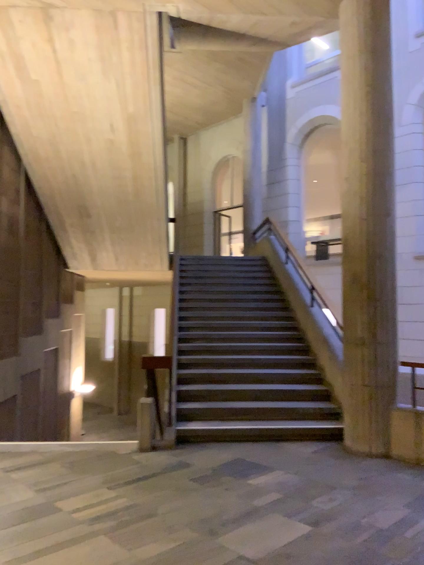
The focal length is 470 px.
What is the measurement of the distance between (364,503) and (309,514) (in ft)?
1.63

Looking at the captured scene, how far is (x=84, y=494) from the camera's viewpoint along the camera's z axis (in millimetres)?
3645

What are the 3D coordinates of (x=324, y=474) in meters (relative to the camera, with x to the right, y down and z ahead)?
(0.98, 1.71, 4.07)

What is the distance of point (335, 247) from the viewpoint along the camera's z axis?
4961 millimetres

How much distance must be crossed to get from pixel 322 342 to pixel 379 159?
1988mm

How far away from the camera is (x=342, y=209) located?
489 cm

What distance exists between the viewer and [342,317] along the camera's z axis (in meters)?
4.84

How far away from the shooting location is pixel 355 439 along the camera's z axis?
4719mm

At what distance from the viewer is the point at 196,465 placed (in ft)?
14.2

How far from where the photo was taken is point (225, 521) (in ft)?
10.5

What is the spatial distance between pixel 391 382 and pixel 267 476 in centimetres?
158

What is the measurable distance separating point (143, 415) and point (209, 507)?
1.58 meters

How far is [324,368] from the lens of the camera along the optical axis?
4938 mm

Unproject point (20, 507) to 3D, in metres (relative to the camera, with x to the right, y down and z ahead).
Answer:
(-1.38, 1.67, 3.41)

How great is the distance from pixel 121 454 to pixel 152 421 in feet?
1.44

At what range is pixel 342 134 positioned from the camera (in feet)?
16.3

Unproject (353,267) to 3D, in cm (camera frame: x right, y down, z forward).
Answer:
(144, -9, 479)
